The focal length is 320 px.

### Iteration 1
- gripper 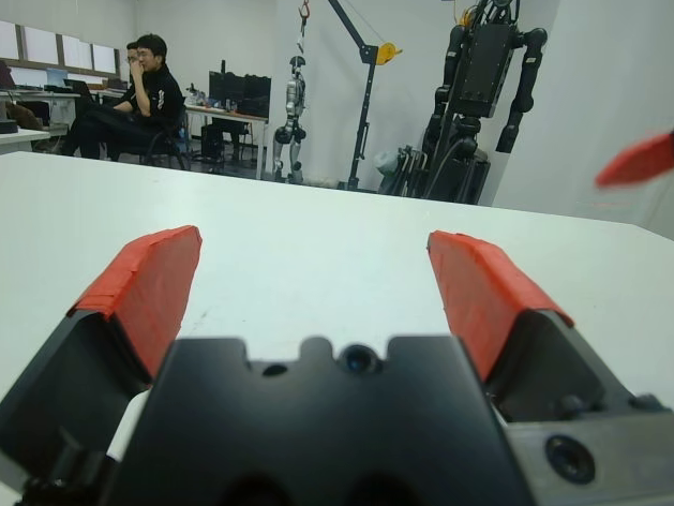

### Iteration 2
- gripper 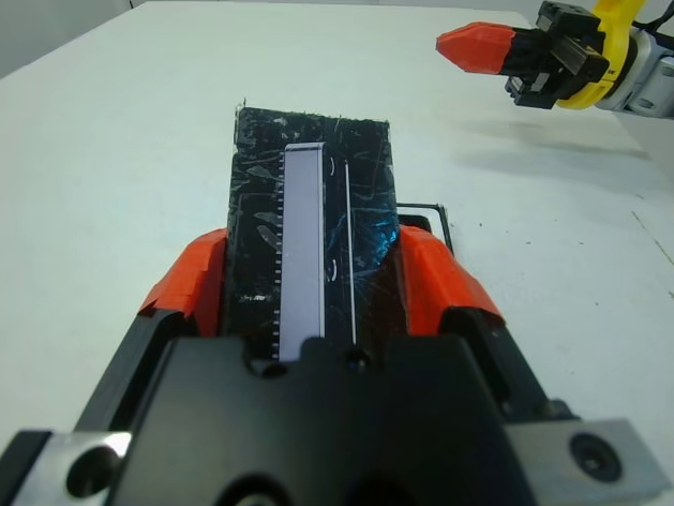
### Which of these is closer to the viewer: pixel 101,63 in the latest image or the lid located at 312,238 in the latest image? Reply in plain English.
The lid located at 312,238 in the latest image, it seems.

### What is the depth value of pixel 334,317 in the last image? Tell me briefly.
Estimated at 0.10 meters.

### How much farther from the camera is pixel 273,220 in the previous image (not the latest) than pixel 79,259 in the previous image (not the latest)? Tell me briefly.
0.20 meters farther.

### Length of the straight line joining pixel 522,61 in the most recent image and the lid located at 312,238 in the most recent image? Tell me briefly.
Approximately 0.27 meters.

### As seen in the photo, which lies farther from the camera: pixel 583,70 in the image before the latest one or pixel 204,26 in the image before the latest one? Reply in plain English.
Looks like pixel 204,26 in the image before the latest one.

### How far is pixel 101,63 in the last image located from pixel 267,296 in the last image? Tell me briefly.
Roughly 0.72 meters.

